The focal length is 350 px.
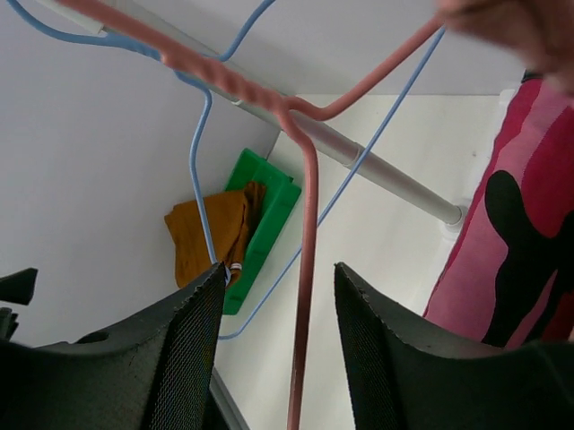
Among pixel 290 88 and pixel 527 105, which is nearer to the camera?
pixel 527 105

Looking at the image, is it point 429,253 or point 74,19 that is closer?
point 74,19

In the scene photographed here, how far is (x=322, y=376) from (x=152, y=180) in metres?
0.62

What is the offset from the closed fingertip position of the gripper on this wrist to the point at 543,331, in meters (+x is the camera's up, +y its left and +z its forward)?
(-0.032, -0.121, 0.009)

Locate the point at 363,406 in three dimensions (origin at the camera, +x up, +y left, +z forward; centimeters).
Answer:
(-5.1, -2.1, 9.4)

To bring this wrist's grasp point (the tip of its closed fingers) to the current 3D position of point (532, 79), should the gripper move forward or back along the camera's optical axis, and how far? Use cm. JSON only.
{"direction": "forward", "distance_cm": 2.6}

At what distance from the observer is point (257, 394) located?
0.70m

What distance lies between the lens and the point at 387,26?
43.3 cm

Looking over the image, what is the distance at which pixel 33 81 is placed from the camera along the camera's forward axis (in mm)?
707

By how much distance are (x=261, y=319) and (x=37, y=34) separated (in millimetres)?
734

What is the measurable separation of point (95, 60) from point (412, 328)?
88.0 cm

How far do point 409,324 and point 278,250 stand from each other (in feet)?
2.30

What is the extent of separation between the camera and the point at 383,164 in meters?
0.33

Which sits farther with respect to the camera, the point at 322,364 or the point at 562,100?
the point at 322,364

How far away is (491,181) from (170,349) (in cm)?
16.5

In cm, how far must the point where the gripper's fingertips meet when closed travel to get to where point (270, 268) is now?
64.3

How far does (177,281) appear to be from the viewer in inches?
36.81

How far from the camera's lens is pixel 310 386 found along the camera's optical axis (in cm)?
59.9

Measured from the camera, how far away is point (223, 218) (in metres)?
0.88

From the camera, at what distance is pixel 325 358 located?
592mm

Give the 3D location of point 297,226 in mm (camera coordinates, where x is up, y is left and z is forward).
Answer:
(-17, -22, 751)

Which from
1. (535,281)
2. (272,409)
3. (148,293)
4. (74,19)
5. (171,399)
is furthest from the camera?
(148,293)

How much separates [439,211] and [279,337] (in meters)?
0.42

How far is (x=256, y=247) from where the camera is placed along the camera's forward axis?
0.78 m

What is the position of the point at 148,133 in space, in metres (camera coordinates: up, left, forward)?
(0.204, 0.335, 0.848)

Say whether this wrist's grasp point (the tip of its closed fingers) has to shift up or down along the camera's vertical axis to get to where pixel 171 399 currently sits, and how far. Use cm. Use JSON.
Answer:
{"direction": "down", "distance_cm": 2.0}

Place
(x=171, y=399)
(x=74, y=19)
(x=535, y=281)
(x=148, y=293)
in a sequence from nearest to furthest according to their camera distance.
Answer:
(x=171, y=399)
(x=535, y=281)
(x=74, y=19)
(x=148, y=293)
